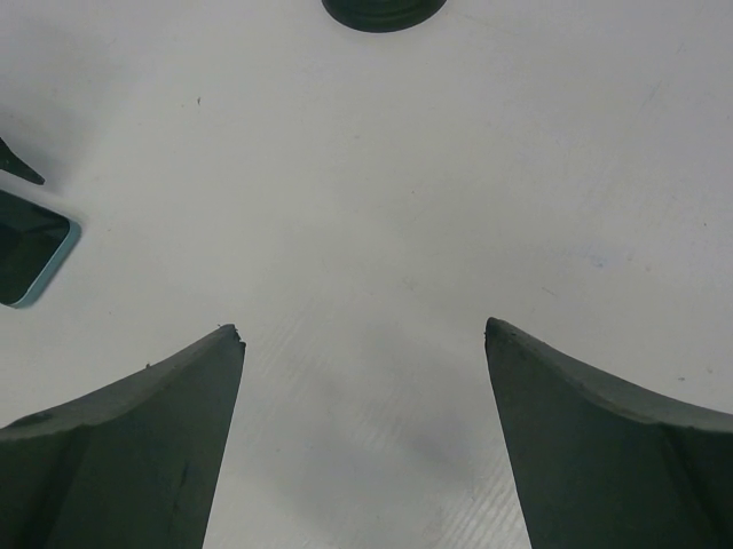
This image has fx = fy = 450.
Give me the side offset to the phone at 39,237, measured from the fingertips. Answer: Left: 23.1 centimeters.
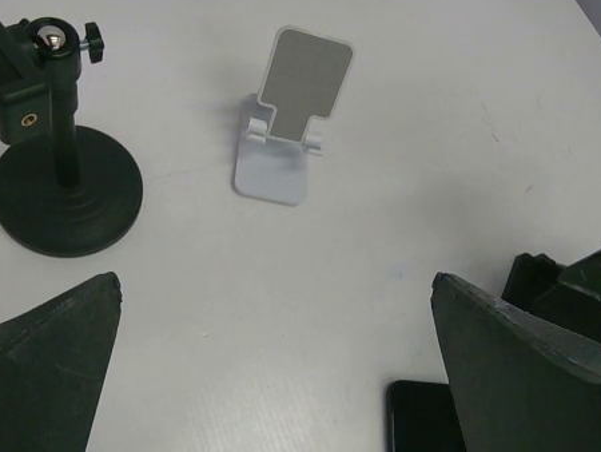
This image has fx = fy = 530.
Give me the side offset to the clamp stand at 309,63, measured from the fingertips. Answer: Right: 2.3 centimeters.
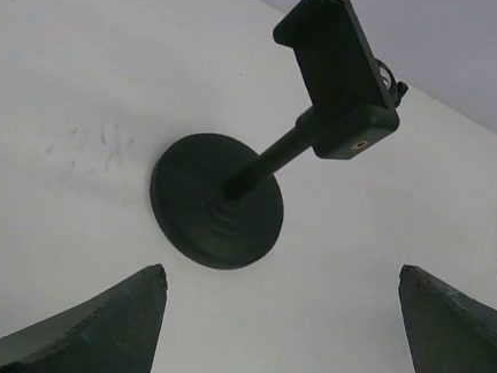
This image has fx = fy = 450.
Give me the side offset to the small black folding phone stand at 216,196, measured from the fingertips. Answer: Left: 5.2 centimeters.
